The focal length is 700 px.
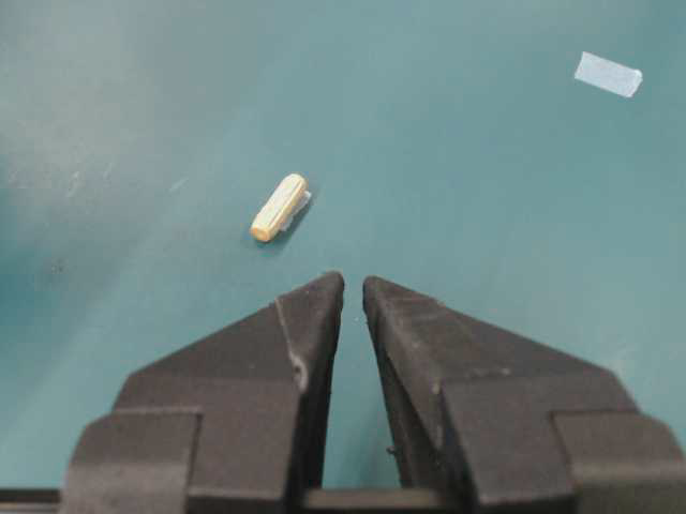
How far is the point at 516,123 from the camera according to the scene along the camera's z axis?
0.24 metres

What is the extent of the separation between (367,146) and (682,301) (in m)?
0.11

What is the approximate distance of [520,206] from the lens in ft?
0.72

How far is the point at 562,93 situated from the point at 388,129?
7.4 centimetres

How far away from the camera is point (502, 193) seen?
0.22 m

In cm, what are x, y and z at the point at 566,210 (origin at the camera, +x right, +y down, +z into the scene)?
(7.3, -1.8, 22.2)

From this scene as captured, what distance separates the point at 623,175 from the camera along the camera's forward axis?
0.24 m

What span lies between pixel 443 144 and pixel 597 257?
60mm

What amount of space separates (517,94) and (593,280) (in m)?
0.08

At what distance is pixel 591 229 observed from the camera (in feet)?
0.72

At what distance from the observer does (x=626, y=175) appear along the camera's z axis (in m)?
0.24

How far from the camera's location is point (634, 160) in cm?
24.3

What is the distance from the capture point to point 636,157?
0.801ft

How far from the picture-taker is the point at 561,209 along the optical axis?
0.729ft

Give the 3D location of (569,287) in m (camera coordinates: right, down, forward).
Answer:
(0.068, 0.006, 0.205)

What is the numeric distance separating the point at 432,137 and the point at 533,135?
0.04 m

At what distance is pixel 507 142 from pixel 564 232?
0.04 m

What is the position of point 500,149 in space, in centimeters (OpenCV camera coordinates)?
(5.4, -3.9, 23.2)
